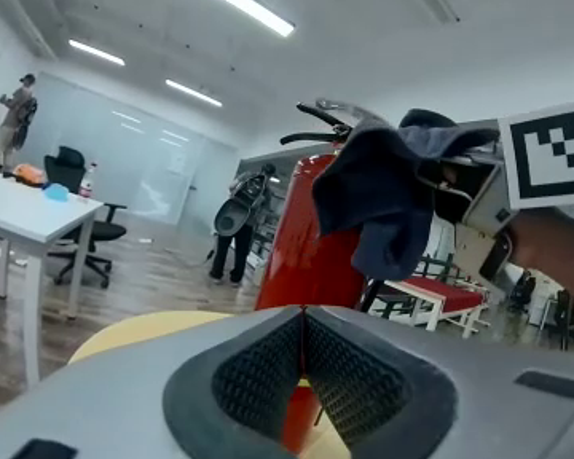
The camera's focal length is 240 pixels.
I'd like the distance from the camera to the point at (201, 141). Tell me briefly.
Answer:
About 18.4 ft from the camera.
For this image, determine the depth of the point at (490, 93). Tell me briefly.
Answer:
4.6 ft, roughly.
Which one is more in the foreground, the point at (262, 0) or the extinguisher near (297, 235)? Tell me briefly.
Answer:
The extinguisher near (297, 235) is the nearer one.
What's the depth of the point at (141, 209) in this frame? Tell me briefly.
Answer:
It's about 16.8 ft away.
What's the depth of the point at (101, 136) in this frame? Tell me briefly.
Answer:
Looks like 14.6 ft.
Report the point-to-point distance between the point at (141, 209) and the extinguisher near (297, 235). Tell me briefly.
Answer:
Just about 19.4 ft.
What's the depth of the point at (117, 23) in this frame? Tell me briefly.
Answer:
The camera is 10.8 ft from the point at (117, 23).
